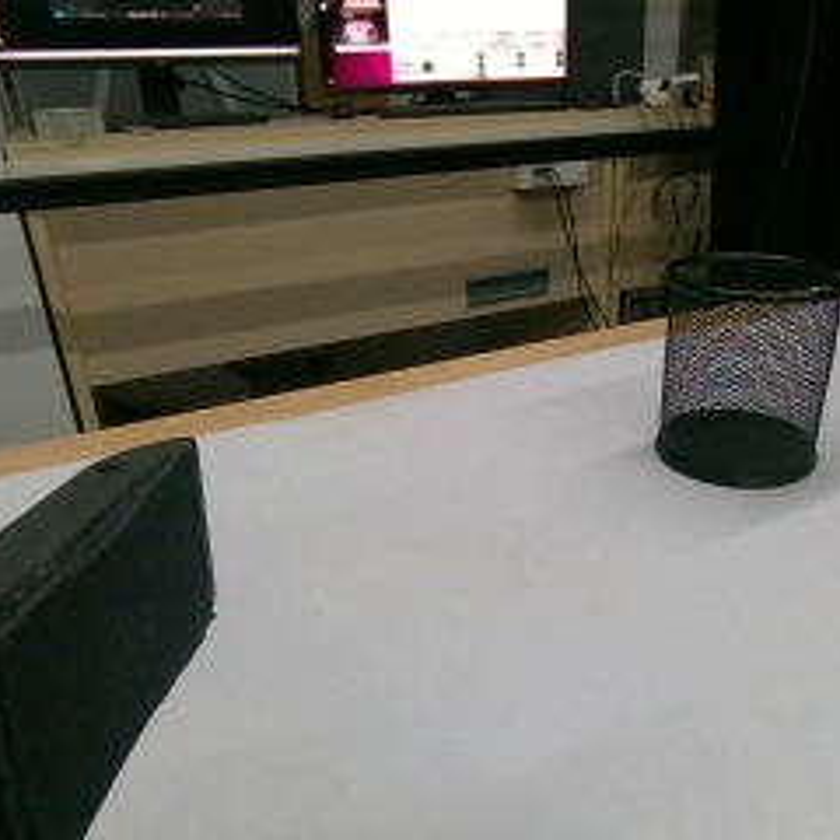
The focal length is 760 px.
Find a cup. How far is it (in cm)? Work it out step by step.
Position in the image: (754, 302)
Edge pixels: (667, 364), (828, 374)
Span in pixels = sqrt((828 - 667)^2 + (374 - 364)^2) = 161 px
Actual span: about 7.5 cm
Distance from the camera = focal length * actual span / span in pixels = 760 * 7.5 / 161 = 35.4 cm
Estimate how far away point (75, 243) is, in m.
1.284
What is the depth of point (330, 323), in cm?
155.5
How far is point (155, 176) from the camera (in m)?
1.036
